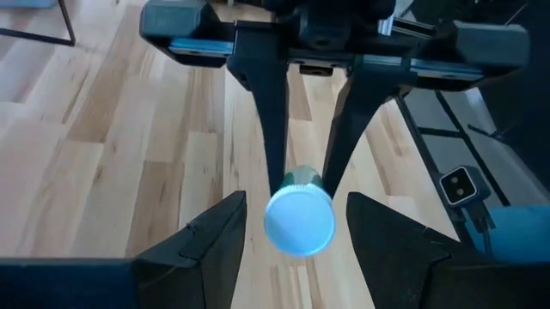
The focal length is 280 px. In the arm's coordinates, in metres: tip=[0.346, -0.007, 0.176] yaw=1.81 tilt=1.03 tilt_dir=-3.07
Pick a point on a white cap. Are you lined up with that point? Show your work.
White cap: pixel (298, 221)
Where the gripper would land if lowered straight down: (301, 206)
Offset right in the picture ≈ 0.000 m
Offset up in the picture ≈ -0.004 m
Picture right, in the arm's axes = (cos(yaw), sin(yaw)) = (cos(1.81), sin(1.81)) = (-0.237, 0.972)
Picture up, in the arm's axes = (-sin(yaw), cos(yaw)) = (-0.972, -0.237)
Move = offset right × picture right + offset up × picture up = 0.000 × (-0.237, 0.972) + (-0.004) × (-0.972, -0.237) = (0.004, 0.001) m
New position = tip + move = (0.346, -0.007) + (0.004, 0.001) = (0.350, -0.006) m
Length of the move = √(0.004² + 0.001²) = 0.004 m
Lined up (within 0.02 m)? 0.004 < 0.02, so yes
